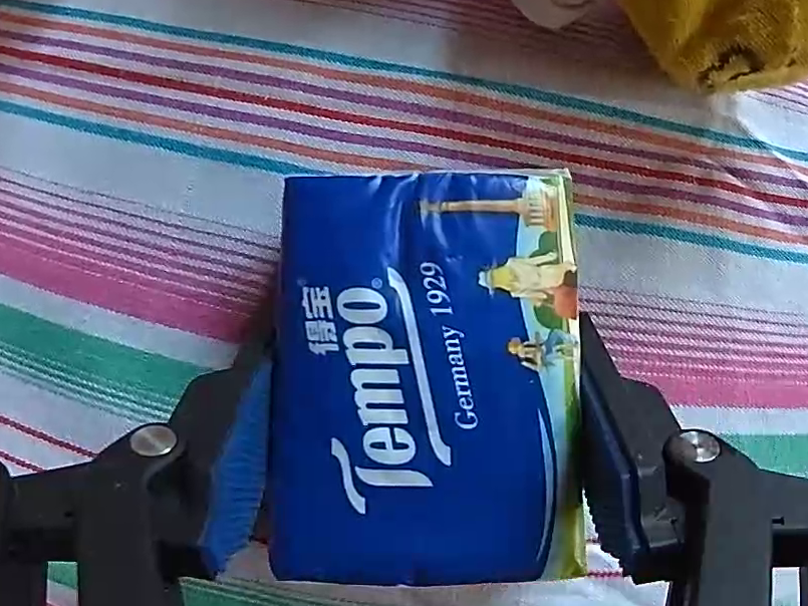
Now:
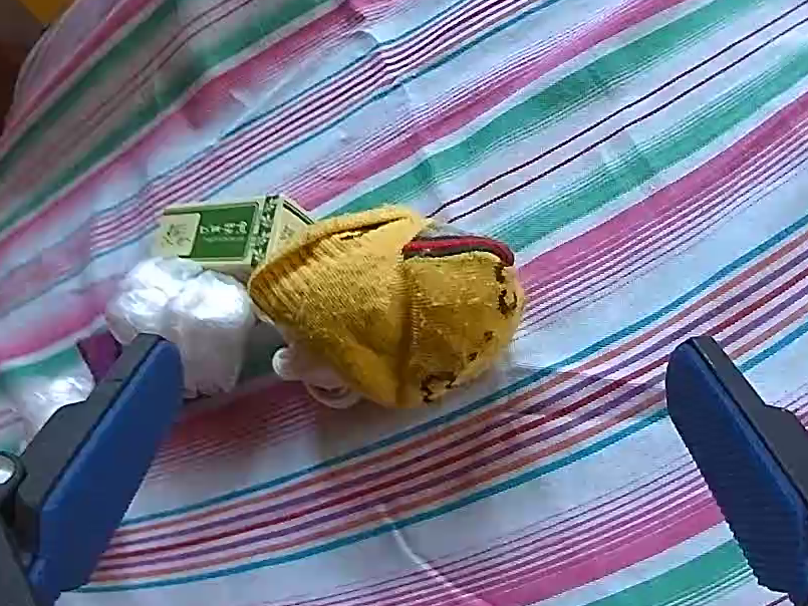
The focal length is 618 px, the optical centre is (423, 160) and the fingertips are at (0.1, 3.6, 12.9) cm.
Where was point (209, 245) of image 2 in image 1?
out of view
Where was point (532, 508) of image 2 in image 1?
[699, 280]
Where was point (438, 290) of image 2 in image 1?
out of view
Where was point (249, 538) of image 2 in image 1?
[271, 117]
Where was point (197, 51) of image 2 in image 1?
out of view
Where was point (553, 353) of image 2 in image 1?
[770, 133]
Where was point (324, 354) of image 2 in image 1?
out of view
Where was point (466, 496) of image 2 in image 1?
[632, 221]
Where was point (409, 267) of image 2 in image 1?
out of view
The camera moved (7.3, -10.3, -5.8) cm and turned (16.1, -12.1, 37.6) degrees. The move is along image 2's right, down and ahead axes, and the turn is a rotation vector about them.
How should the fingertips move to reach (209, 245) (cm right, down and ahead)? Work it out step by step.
Match in image 1: out of view, so can't triangulate
Estimated depth ≈ 24.4 cm
Right of the camera ≈ -8.9 cm
Down from the camera ≈ 3.5 cm
Offset = (right, down, depth) - fingertips = (-8.9, 3.5, 24.4) - (0.1, 3.6, 12.9) = (-9.0, -0.1, 11.5) cm
Between the fingers? no
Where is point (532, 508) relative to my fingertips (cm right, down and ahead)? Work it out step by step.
Match in image 1: (699, 280)
Lens distortion: noticeable, but triangulation still works here
With the camera's turn undone = (699, 280) rotated by (-16.1, 12.1, -37.6) degrees = (970, 202)
Disparity in x = 970 - 532 = 438 px
Pixels from centre = 970 - 423 = 547 px
Depth = (focal length * move right - pixels from centre * move ahead) / disparity = (618 * 7.3 - 547 * (-5.8)) / 438 = (4511.4 - (-3172.6)) / 438 = 7684 / 438 = 17.5 cm
Right of the camera ≈ 3.5 cm
Down from the camera ≈ 11.2 cm
Offset = (right, down, depth) - fingertips = (3.5, 11.2, 17.5) - (0.1, 3.6, 12.9) = (3.4, 7.6, 4.6) cm
Between the fingers? no
